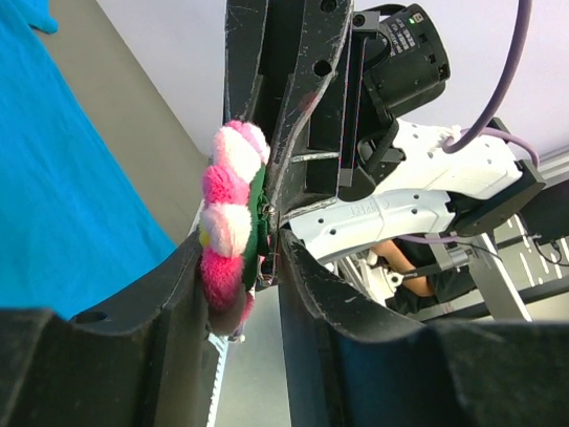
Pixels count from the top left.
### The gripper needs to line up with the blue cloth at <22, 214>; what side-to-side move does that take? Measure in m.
It's 0.190 m left.

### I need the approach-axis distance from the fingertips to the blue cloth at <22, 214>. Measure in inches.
It's 4.9 in.

